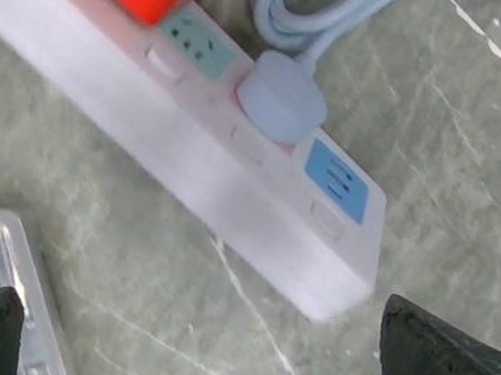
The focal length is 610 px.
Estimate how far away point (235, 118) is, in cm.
22.9
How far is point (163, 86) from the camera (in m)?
0.21
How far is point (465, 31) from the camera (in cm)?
28.7
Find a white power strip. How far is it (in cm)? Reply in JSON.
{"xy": [294, 207], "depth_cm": 22.0}
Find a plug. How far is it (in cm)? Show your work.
Pixel: (281, 100)
Edge pixels: (253, 68), (314, 130)
Size in pixels = sqrt((314 - 253)**2 + (130 - 68)**2) = 87 px
Physical size ~ 3.3 cm
Depth = focal length * physical size / size in pixels = 610 * 3.3 / 87 = 23.1 cm
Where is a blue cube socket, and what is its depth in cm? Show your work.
Pixel: (328, 170)
Edge pixels: (311, 154), (364, 208)
Size in pixels = sqrt((364 - 311)**2 + (208 - 154)**2) = 76 px
Physical size ~ 3.3 cm
Depth = focal length * physical size / size in pixels = 610 * 3.3 / 76 = 26.5 cm
